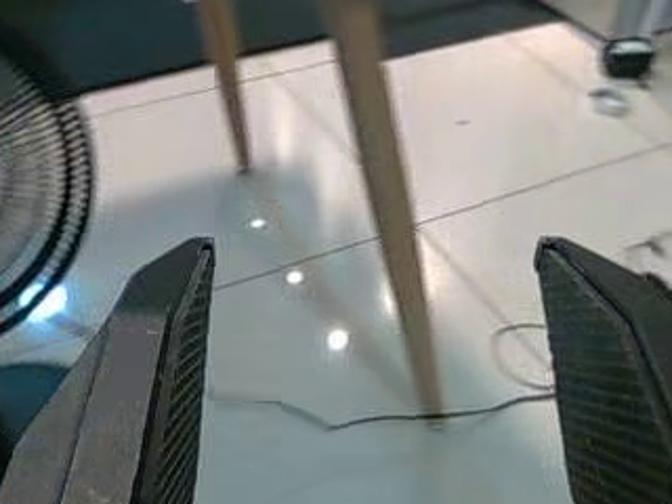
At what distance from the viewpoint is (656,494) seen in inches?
3.07

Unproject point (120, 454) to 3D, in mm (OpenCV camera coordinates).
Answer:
(-18, 17, 71)

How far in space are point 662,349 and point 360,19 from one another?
71.7cm

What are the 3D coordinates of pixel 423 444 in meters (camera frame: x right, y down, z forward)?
(0.106, 0.235, 1.092)

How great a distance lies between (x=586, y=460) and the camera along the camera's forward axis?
94mm

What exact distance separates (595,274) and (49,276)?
756 millimetres

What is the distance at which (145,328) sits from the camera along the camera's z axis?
83mm

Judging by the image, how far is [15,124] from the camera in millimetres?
748

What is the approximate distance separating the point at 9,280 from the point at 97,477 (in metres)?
0.76

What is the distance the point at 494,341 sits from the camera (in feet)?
4.00

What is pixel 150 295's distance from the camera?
8.8 centimetres

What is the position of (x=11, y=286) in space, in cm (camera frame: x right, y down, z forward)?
(-30.2, 3.2, 77.7)

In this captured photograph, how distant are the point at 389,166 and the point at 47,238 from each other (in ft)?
1.13

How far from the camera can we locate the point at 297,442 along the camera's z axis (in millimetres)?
1090

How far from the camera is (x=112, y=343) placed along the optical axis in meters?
0.08

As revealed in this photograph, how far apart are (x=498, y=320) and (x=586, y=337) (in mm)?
1176

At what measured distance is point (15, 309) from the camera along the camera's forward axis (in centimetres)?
78.5
